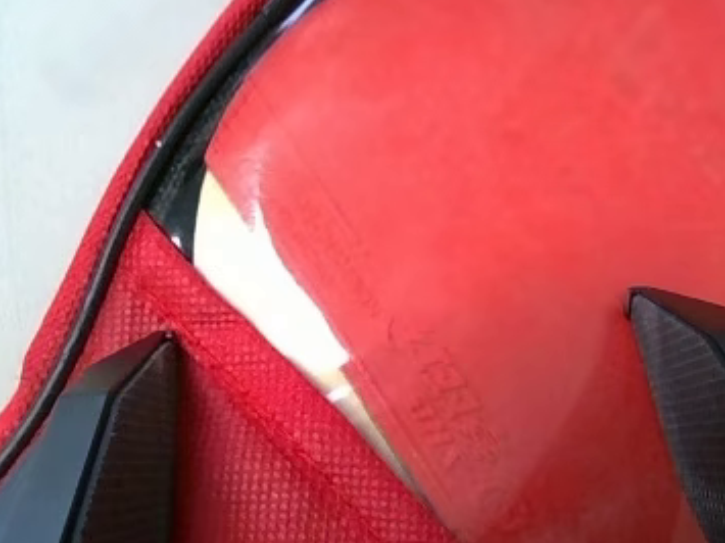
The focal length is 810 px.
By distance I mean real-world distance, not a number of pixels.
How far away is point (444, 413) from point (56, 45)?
0.099m

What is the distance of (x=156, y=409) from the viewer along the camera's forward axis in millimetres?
110

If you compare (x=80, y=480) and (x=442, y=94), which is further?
(x=442, y=94)

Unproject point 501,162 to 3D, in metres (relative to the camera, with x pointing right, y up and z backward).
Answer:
(0.022, 0.017, -0.129)

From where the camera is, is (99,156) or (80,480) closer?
(80,480)

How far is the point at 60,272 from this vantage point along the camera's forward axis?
14.0 cm

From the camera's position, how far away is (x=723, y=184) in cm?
12.5

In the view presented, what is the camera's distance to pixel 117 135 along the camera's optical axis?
0.482ft

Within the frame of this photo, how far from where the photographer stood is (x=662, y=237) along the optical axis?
0.407ft

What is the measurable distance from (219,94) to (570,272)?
0.065 m

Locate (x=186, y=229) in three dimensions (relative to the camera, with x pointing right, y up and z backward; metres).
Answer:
(-0.027, 0.006, -0.127)

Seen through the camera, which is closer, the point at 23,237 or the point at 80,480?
the point at 80,480

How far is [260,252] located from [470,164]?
0.036m

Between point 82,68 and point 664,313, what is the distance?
0.362 feet

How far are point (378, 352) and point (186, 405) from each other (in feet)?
0.096

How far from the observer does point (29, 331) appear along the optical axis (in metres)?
0.138

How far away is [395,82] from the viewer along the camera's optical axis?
0.436 ft

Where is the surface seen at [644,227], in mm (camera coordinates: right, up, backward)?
(44, 7, -125)

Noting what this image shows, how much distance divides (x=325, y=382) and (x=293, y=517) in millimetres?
20

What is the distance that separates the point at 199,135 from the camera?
0.440 feet

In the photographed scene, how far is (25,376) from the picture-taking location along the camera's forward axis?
0.427 feet
